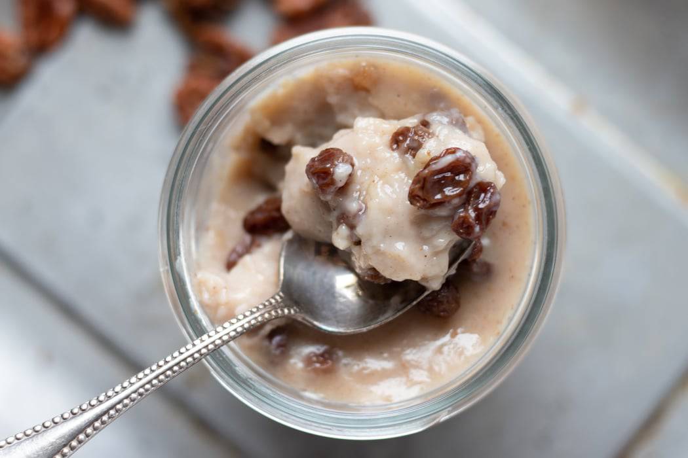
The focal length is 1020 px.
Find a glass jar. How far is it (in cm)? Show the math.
Location: (204, 181)
Endpoints: (236, 71), (476, 398)
Size in pixels = sqrt((476 - 236)^2 + (398 - 71)^2) = 406 px
True size ≈ 8.4 cm
Depth = focal length * true size / size in pixels = 1020 * 8.4 / 406 = 21.1 cm
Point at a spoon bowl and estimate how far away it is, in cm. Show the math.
Location: (344, 287)
Endpoints: (280, 282), (451, 273)
Size in pixels = sqrt((451 - 280)^2 + (282 - 273)^2) = 171 px
True size ≈ 3.5 cm
Depth = focal length * true size / size in pixels = 1020 * 3.5 / 171 = 20.9 cm
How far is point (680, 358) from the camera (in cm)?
25.0
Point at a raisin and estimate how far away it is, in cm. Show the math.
Location: (442, 179)
Endpoints: (412, 205), (472, 154)
Size in pixels = sqrt((472 - 412)^2 + (205 - 154)^2) = 79 px
True size ≈ 1.4 cm
Depth = focal length * true size / size in pixels = 1020 * 1.4 / 79 = 18.1 cm
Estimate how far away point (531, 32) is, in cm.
25.9
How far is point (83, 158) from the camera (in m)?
0.259
